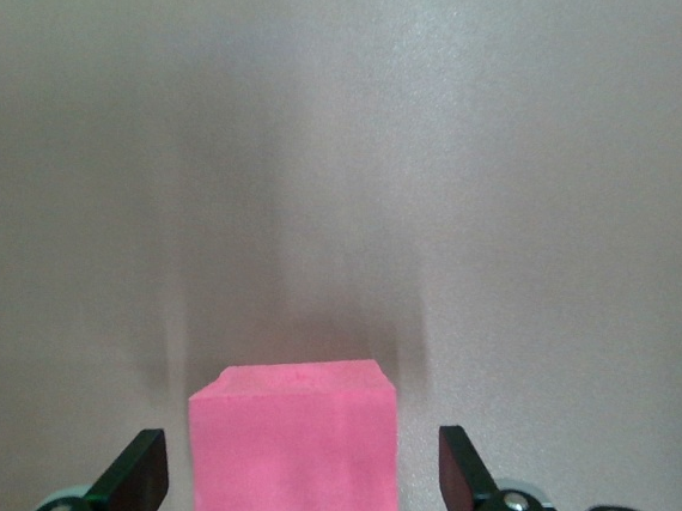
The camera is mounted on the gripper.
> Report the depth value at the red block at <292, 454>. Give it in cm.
12.7 cm
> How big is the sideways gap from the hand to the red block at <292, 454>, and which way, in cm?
left 0.1 cm
